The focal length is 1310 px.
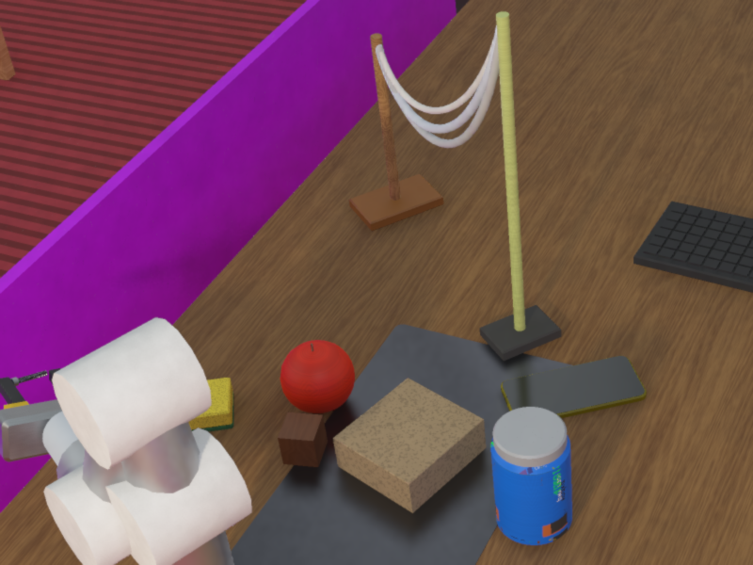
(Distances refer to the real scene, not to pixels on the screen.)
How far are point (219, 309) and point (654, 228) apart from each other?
0.560 meters

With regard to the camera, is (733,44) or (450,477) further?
(733,44)

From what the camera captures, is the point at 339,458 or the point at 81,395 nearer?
the point at 81,395

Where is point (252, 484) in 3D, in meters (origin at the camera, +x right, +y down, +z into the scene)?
(-0.133, 0.217, 1.410)

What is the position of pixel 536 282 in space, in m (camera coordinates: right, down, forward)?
(0.198, -0.001, 1.631)

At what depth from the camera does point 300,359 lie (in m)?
1.447

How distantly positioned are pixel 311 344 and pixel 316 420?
0.282 feet

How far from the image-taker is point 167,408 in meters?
1.056

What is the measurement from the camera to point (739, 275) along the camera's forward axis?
1574 mm

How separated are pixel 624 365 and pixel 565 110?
58.0 cm

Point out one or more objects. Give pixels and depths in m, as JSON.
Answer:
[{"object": "block", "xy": [302, 439], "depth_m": 1.398}, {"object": "box", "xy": [409, 443], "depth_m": 1.369}]

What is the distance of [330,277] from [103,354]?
0.651 metres

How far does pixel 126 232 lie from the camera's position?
1.762m

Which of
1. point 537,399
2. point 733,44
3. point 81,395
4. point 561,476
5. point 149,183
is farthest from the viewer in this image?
point 733,44

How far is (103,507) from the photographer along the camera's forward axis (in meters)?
1.111

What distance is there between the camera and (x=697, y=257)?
1607 mm

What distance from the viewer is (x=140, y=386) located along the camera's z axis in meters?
1.043

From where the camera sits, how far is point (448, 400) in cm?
141.4
